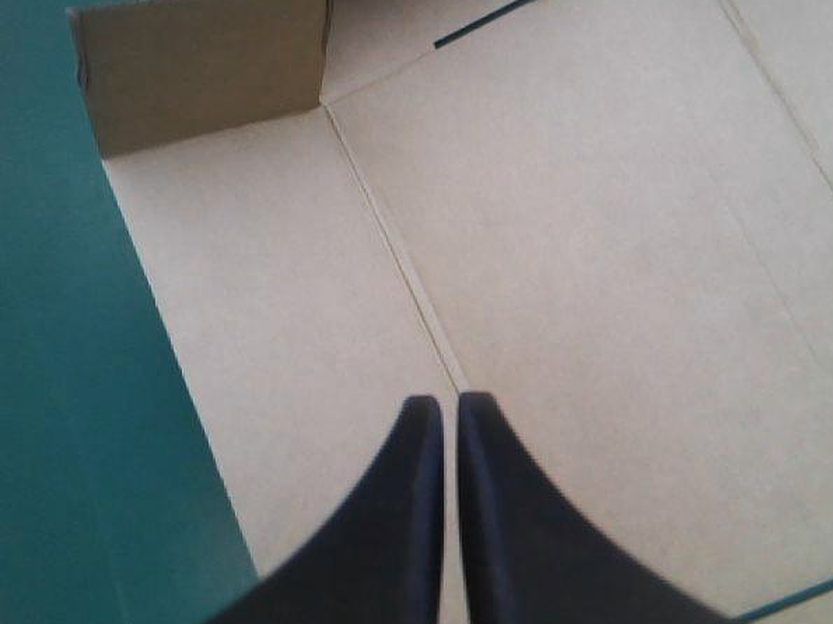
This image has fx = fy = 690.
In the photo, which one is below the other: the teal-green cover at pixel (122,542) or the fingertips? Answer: the teal-green cover at pixel (122,542)
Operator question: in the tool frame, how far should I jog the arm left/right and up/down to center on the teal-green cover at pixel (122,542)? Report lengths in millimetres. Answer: left by 148 mm / down by 163 mm
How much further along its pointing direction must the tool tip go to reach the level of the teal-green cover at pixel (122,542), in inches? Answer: 6.2 in
